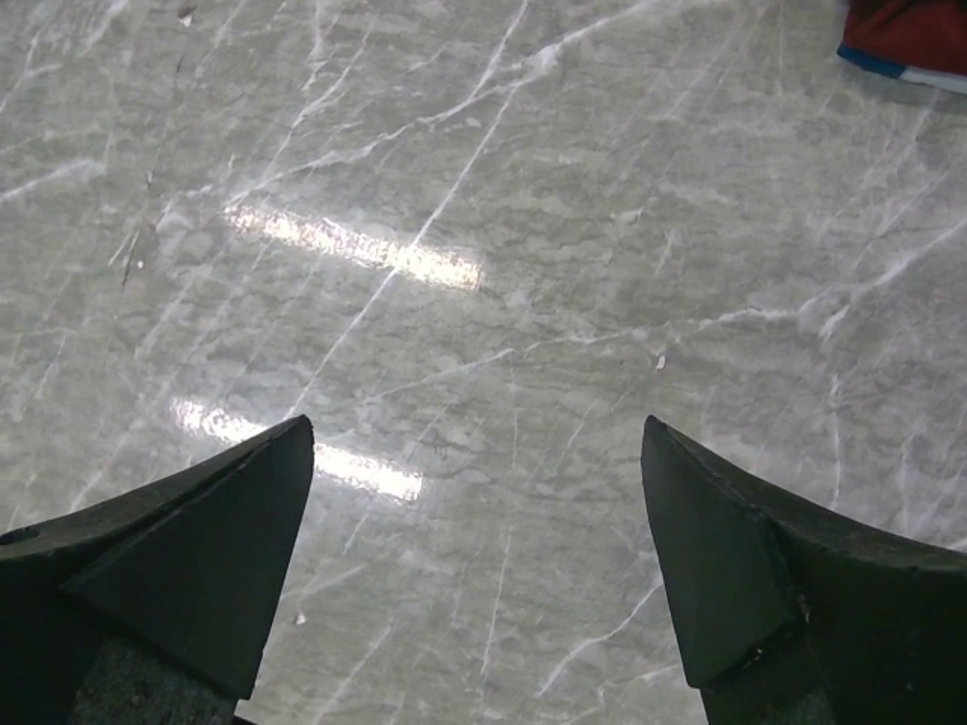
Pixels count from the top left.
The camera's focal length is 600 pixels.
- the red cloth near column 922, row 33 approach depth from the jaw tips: 20.5 cm.
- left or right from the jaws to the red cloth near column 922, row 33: Right.
